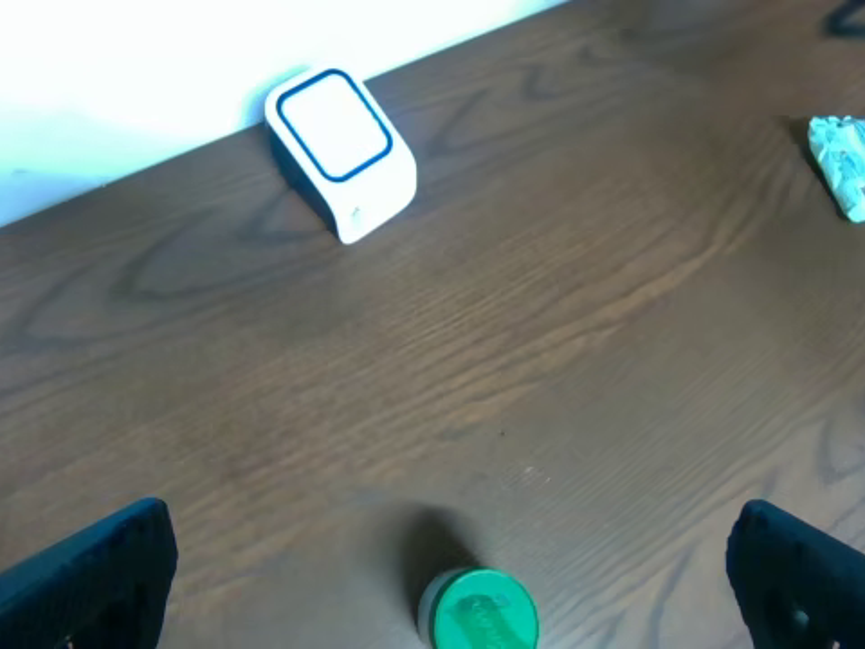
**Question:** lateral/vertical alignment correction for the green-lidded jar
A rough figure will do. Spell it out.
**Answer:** right: two centimetres, down: twenty-four centimetres

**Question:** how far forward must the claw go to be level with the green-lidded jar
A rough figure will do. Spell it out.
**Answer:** eighteen centimetres

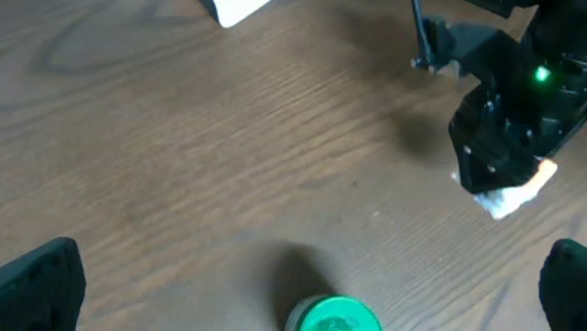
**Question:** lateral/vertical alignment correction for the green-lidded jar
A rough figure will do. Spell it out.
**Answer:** right: two centimetres, down: twenty-four centimetres

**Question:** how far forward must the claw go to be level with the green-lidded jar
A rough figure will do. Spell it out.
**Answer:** seventeen centimetres

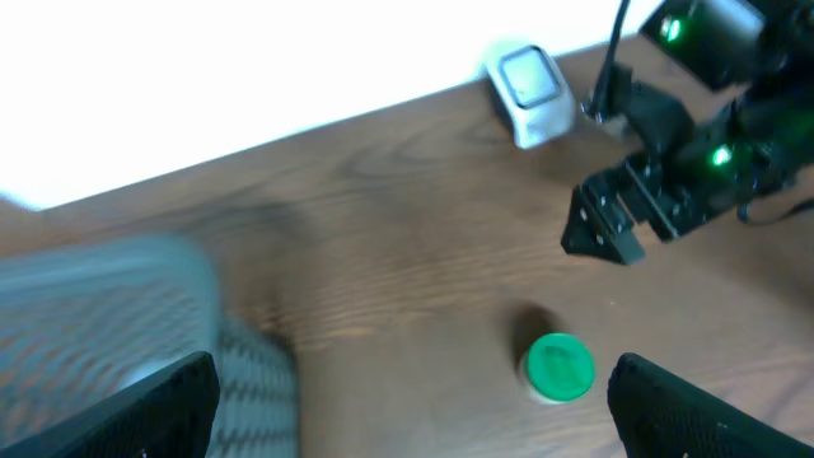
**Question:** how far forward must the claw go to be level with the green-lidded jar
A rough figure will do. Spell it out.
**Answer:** twenty-four centimetres

